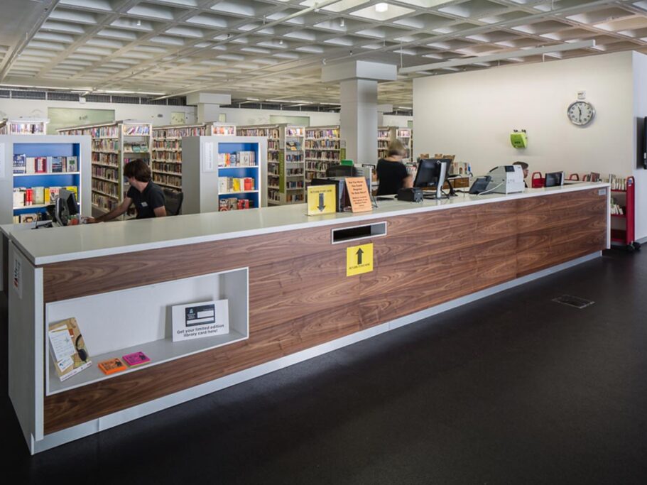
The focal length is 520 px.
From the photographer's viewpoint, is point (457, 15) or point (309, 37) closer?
point (457, 15)

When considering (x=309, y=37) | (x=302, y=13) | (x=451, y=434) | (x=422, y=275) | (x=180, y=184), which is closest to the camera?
(x=451, y=434)

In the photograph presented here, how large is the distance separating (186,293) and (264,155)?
200 inches

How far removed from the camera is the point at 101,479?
239 centimetres

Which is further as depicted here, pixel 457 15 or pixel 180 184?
pixel 180 184

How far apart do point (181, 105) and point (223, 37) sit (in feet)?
41.7

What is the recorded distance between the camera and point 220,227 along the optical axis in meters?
3.36

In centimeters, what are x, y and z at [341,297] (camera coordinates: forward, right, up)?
(390, 14, -41)

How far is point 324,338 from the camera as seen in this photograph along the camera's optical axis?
382cm

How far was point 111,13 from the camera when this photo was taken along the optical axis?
25.8 ft

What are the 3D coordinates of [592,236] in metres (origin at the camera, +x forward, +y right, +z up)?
(7.22, 3.70, 0.09)

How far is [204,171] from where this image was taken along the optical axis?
7.40 m

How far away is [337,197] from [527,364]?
73.8 inches

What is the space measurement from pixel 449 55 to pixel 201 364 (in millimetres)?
10185

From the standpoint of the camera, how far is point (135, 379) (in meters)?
2.86

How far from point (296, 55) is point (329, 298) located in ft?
29.2

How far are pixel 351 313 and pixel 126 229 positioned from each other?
5.73 ft

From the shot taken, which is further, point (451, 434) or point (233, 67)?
point (233, 67)

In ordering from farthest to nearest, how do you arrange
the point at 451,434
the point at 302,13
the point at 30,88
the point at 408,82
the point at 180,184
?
1. the point at 30,88
2. the point at 408,82
3. the point at 180,184
4. the point at 302,13
5. the point at 451,434

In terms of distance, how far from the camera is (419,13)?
7.74m

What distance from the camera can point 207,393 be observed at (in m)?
3.24

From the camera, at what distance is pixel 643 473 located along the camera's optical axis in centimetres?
246

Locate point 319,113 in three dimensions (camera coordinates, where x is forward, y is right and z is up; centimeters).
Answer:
(2624, -18, 648)
